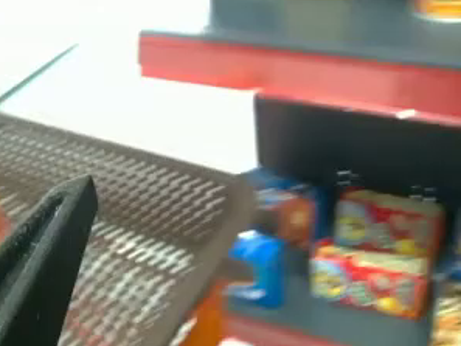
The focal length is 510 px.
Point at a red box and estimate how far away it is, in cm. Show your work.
Location: (365, 280)
Endpoints: (311, 267), (426, 290)
Size in pixels = sqrt((426 - 311)^2 + (290 - 267)^2) = 117 px
Physical size ≈ 15.4 cm
Depth = focal length * physical size / size in pixels = 510 * 15.4 / 117 = 67.1 cm
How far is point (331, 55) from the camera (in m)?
0.436
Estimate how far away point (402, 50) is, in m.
0.426
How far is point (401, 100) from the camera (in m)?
0.434
